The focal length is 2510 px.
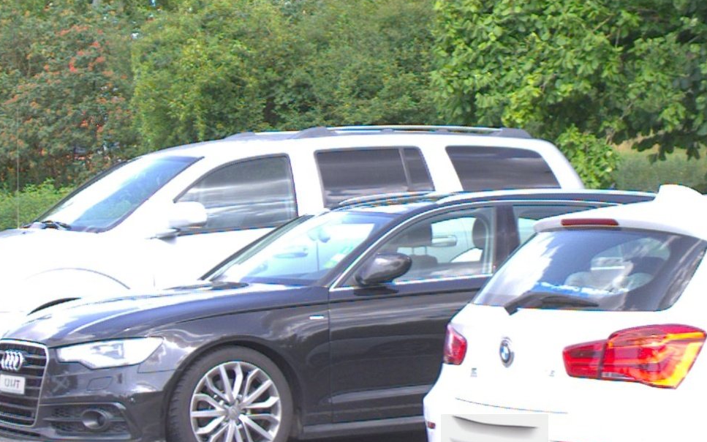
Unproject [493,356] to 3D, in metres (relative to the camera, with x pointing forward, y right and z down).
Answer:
(9.44, 0.52, 0.50)

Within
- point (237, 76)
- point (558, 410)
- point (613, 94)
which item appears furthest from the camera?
point (237, 76)

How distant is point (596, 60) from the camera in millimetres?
22183

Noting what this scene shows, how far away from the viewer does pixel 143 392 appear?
12.9m

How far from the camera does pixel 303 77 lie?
106 feet

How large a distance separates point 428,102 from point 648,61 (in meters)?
7.33

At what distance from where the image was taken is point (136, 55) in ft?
127

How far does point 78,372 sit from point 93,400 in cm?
17

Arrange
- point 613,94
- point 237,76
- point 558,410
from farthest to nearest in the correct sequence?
point 237,76
point 613,94
point 558,410

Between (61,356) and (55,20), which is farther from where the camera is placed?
(55,20)

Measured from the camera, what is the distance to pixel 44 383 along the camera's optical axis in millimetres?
13254

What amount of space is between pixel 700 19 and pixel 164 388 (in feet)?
36.7

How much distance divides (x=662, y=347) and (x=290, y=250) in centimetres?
627

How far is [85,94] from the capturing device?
37.9 metres

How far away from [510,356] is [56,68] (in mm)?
31719

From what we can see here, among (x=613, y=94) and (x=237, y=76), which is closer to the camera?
(x=613, y=94)

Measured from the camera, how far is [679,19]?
2288 cm

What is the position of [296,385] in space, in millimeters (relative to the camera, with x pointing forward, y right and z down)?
(13140, -298, 853)

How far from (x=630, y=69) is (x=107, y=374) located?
33.7 ft

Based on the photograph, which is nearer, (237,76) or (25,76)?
(237,76)

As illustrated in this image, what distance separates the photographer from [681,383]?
8622 millimetres

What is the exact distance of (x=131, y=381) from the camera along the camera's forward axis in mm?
12776

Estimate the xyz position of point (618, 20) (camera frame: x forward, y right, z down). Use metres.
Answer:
(22.54, 2.36, -1.78)
